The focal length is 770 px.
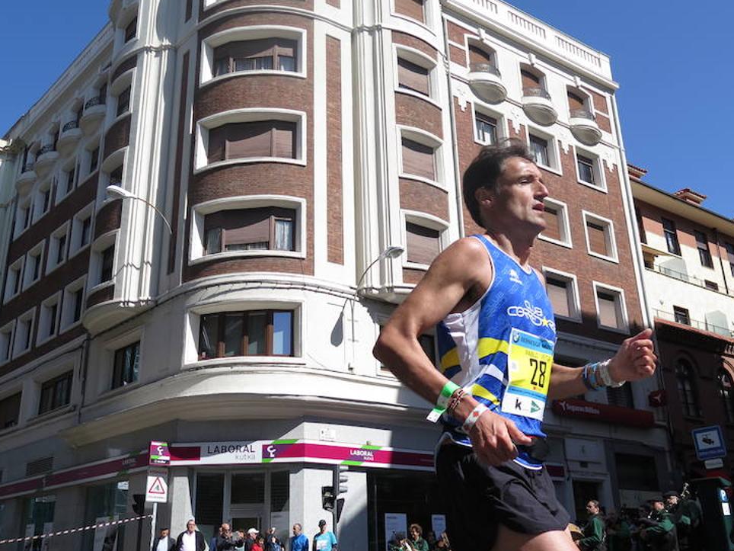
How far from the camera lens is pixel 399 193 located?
74.7 ft

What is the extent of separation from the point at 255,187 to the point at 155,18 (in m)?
8.90

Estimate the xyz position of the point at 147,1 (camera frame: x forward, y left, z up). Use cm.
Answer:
(2649, 764, 954)

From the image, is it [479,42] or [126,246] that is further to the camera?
[479,42]

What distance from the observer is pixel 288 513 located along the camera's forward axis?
18.6 metres

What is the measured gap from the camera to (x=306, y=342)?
20.0 meters

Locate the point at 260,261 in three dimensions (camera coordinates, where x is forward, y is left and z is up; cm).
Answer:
(2060, 287, 37)

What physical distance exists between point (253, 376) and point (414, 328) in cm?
1714

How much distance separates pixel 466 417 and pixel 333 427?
17733 mm

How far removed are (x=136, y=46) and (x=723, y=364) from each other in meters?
25.7

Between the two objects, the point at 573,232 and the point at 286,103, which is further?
the point at 573,232

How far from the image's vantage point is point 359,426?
20195 millimetres

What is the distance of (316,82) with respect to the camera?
23242 millimetres

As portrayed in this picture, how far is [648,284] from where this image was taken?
31.5m

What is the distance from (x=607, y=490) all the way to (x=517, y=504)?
82.0 feet

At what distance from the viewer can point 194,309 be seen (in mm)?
20412

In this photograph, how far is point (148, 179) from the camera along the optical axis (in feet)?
78.1

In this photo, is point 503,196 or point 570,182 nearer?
point 503,196

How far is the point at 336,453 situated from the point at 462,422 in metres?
17.6

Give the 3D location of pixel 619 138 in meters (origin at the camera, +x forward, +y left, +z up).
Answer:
(33.12, -10.67, 5.81)

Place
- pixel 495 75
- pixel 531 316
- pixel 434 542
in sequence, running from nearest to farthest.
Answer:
pixel 531 316
pixel 434 542
pixel 495 75

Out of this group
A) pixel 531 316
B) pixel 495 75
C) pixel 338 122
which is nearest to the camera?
pixel 531 316

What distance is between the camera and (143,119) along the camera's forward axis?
2459 centimetres
